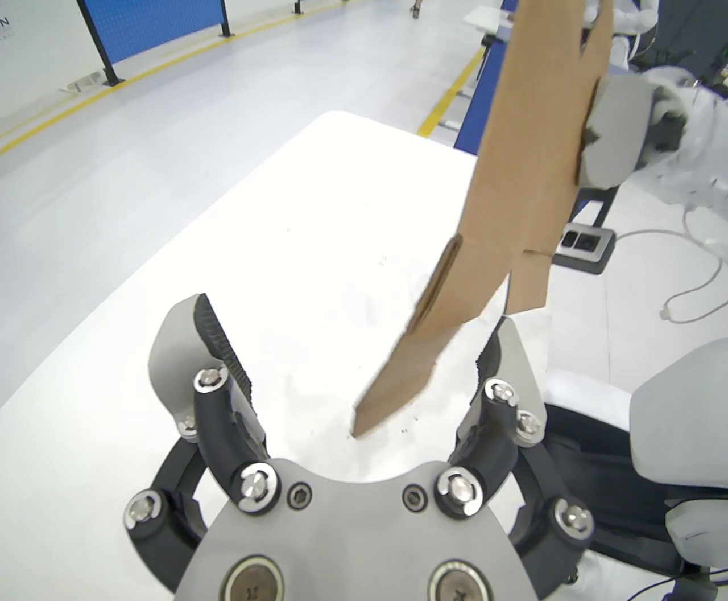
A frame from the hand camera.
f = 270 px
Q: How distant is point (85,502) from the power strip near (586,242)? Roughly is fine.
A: Approx. 54 centimeters
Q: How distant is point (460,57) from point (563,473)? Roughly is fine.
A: Approx. 427 centimeters
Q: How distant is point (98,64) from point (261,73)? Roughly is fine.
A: Approx. 125 centimeters
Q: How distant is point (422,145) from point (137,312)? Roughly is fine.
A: Approx. 66 centimeters
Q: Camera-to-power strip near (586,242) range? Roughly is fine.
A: Approx. 23 centimeters
